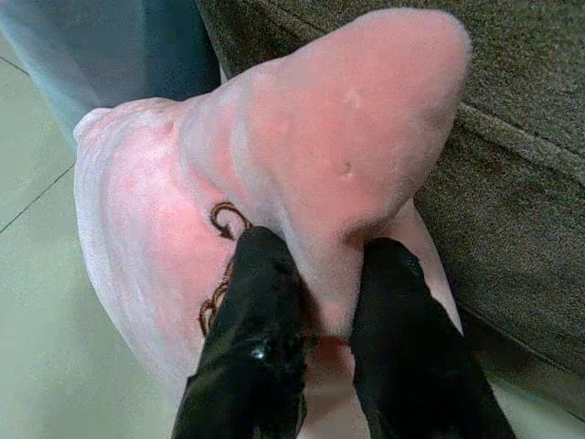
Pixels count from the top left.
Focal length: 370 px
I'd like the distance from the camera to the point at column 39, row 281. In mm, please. 506
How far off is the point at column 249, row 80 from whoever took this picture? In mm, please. 80
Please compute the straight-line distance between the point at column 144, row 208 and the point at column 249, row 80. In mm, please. 69
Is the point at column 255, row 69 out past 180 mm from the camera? No
